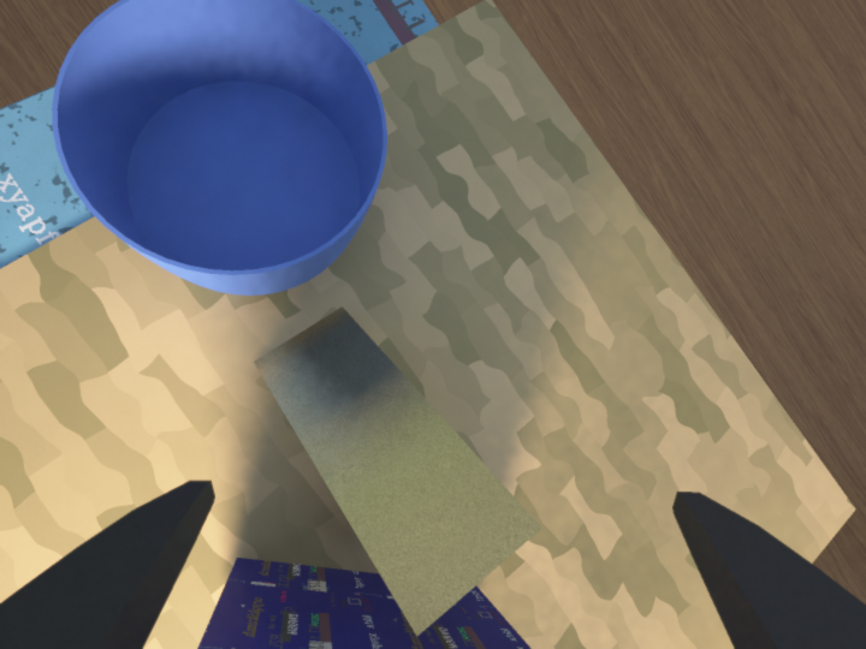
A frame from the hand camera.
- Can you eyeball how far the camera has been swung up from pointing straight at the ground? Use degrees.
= 16
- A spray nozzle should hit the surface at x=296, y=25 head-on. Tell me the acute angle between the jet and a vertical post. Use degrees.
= 89
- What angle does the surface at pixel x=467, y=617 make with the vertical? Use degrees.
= 0
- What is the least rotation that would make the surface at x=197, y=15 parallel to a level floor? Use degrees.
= 88
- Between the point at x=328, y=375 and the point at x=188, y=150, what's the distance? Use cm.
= 13
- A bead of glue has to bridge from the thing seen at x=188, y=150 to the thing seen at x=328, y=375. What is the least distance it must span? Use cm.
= 2
